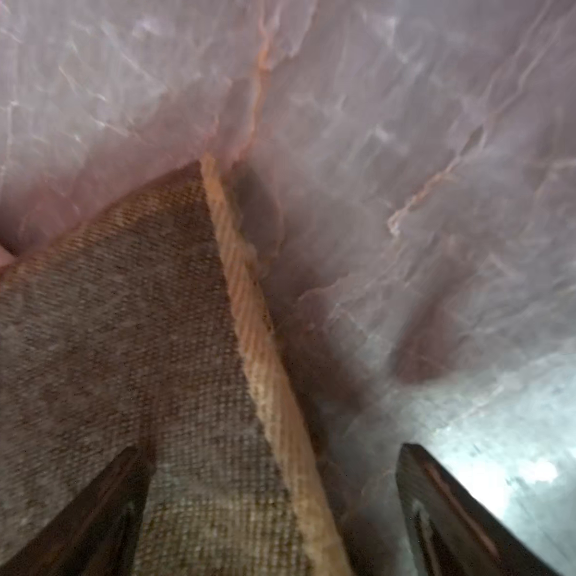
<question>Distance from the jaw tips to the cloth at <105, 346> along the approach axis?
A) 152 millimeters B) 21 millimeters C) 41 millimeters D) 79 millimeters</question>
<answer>B) 21 millimeters</answer>
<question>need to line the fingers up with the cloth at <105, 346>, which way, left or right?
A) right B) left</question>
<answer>B) left</answer>
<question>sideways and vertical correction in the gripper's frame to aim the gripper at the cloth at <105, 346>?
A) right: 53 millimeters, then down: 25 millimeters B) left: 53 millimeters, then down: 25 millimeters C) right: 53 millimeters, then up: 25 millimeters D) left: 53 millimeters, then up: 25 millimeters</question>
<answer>D) left: 53 millimeters, then up: 25 millimeters</answer>
